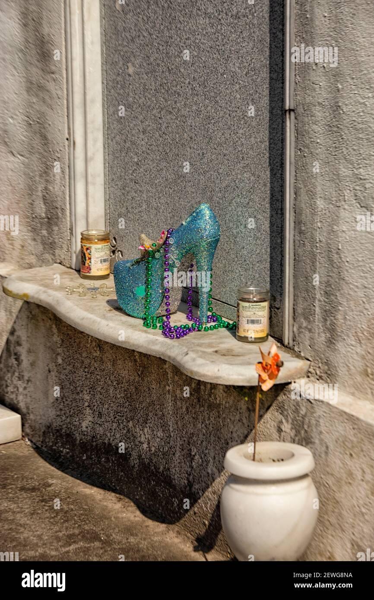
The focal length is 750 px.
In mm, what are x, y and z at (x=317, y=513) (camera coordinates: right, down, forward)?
(389, 634, 2219)

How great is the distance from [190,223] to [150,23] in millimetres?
986

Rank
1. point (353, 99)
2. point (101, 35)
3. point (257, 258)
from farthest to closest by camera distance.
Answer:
point (101, 35) → point (257, 258) → point (353, 99)

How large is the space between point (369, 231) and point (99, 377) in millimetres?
1678

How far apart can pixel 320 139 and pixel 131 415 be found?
60.5 inches

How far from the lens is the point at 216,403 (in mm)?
2732

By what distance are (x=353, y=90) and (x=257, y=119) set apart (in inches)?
20.1

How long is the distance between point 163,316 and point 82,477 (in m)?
1.07

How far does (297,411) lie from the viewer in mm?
2391

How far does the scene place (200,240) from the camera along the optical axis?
2703 millimetres

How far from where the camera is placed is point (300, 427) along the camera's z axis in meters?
2.39

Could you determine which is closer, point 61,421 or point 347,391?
point 347,391

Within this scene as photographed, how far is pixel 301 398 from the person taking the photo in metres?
2.36

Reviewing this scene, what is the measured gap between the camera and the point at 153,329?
9.19ft

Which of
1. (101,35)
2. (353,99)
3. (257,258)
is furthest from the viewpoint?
(101,35)

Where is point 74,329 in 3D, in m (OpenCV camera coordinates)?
(-0.54, 0.14, 3.55)

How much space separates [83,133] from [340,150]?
179cm

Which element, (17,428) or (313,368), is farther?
(17,428)

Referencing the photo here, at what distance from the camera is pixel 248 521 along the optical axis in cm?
212

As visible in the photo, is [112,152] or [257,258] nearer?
[257,258]

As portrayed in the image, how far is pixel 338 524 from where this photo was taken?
7.43 ft

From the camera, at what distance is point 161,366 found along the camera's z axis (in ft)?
9.84

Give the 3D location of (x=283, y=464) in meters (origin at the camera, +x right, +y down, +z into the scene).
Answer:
(0.27, 0.47, 2.11)
